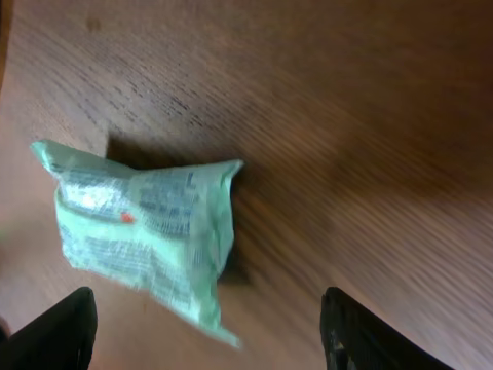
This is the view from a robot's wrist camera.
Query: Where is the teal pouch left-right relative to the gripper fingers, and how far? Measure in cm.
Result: left: 2.2
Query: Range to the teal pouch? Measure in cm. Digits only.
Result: 12.9
